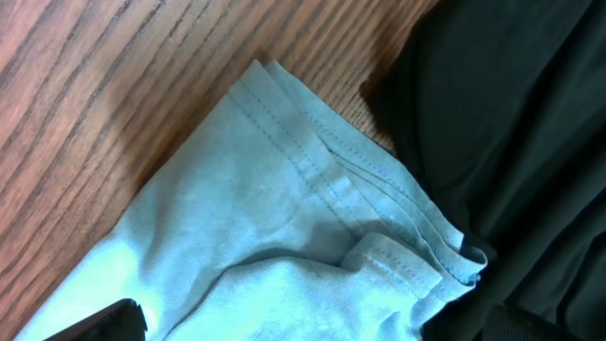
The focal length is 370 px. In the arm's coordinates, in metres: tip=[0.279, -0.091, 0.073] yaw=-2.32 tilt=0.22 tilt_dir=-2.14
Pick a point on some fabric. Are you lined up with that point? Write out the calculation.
Fabric: at (280, 250)
Where the gripper would land: (278, 203)
Offset right in the image ≈ 0.000 m
Offset up in the image ≈ -0.023 m
Image right, in the arm's axes = (cos(yaw), sin(yaw)) = (cos(-2.32), sin(-2.32)) = (-0.681, -0.732)
Image up, in the arm's axes = (-sin(yaw), cos(yaw)) = (0.732, -0.681)
Move = offset right × image right + offset up × image up = 0.000 × (-0.681, -0.732) + (-0.023) × (0.732, -0.681) = (-0.017, 0.016) m
Target = tip + move = (0.279, -0.091) + (-0.017, 0.016) = (0.262, -0.075) m
Distance to move = √((-0.017)² + 0.016²) = 0.023 m
Lined up (within 0.02 m)? 0.023 ≥ 0.02, so no
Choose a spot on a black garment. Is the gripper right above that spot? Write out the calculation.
Black garment: at (521, 90)
Where the gripper would land: (278, 203)
Offset right in the image ≈ 0.097 m
Offset up in the image ≈ 0.048 m
Image right, in the arm's axes = (cos(yaw), sin(yaw)) = (cos(-2.32), sin(-2.32)) = (-0.681, -0.732)
Image up, in the arm's axes = (-sin(yaw), cos(yaw)) = (0.732, -0.681)
Move = offset right × image right + offset up × image up = 0.097 × (-0.681, -0.732) + 0.048 × (0.732, -0.681) = (-0.031, -0.104) m
Target = tip + move = (0.279, -0.091) + (-0.031, -0.104) = (0.248, -0.195) m
Distance to move = √((-0.031)² + (-0.104)²) = 0.109 m
Lined up (within 0.02 m)? 0.109 ≥ 0.02, so no
